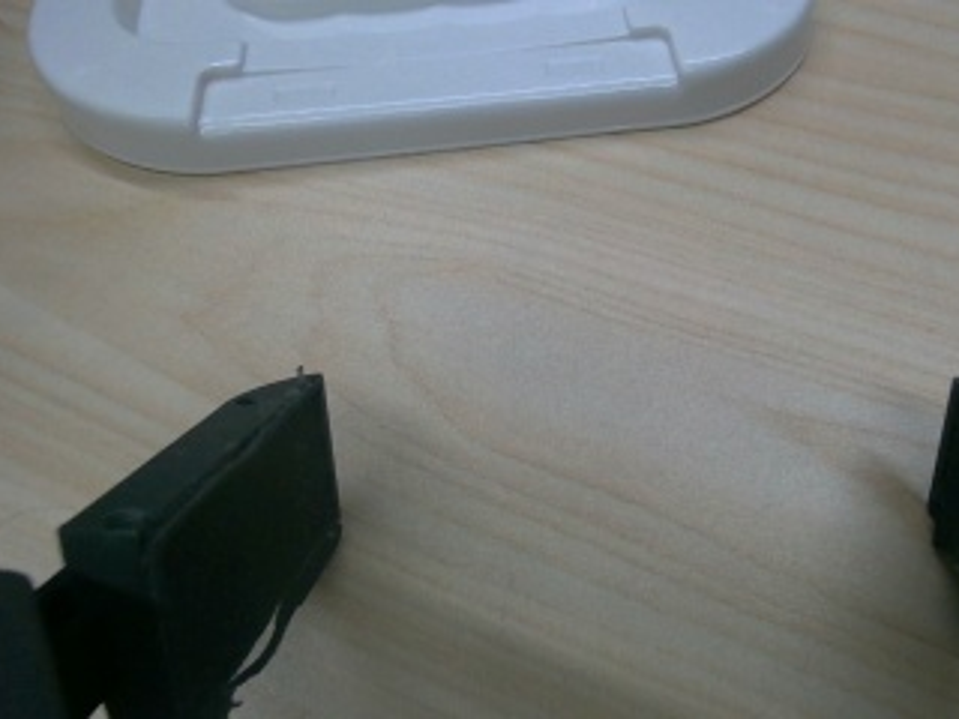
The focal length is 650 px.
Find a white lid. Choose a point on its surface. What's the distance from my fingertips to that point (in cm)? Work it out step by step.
Where the fingertips would meet: at (625, 397), depth ≈ 11.2 cm
White lid: at (208, 85), depth ≈ 12.7 cm
Ahead = object depth - fingertip depth = 12.7 - 11.2 = 1.5 cm
Right of the fingertips ≈ -8.1 cm
Down from the fingertips ≈ -6.0 cm
Straight-line distance = √(ahead² + right² + down²) = √(1.5² + (-8.1)² + (-6.0)²) = 10.2 cm
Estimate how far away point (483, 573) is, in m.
0.094
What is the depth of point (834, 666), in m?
0.088
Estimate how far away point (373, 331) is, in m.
0.113
